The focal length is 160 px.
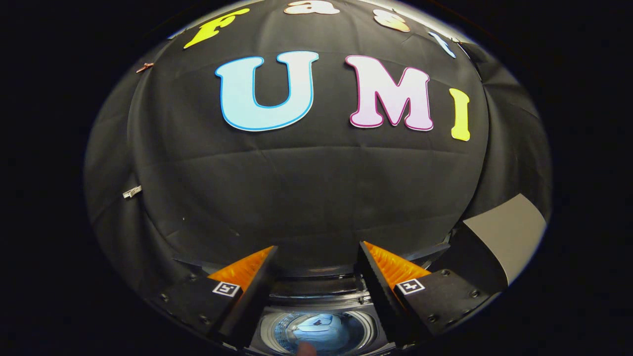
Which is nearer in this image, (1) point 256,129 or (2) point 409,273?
(2) point 409,273

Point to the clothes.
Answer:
[318, 327]

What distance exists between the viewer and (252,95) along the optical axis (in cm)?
37.5

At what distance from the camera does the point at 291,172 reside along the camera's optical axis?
501 millimetres

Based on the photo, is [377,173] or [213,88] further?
[377,173]

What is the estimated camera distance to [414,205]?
2.082 feet

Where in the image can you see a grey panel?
(509,232)

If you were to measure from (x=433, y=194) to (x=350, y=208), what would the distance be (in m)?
0.42

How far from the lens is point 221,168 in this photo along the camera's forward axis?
0.45 metres

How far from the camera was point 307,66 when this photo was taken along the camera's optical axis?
36.1 centimetres

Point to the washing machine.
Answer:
(316, 301)

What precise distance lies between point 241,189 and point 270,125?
25.2 centimetres

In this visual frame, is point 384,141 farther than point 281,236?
No

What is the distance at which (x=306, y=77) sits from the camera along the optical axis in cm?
38.0

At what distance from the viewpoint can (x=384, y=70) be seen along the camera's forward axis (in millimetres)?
386

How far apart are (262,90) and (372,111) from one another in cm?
35.0

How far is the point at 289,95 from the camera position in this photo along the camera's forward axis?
39.8 cm

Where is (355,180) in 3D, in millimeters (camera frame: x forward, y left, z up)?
(547, -121, 17)

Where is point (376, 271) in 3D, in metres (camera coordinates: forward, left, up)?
(0.093, -0.039, -0.070)

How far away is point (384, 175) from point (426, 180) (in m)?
0.23

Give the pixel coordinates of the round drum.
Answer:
(282,331)
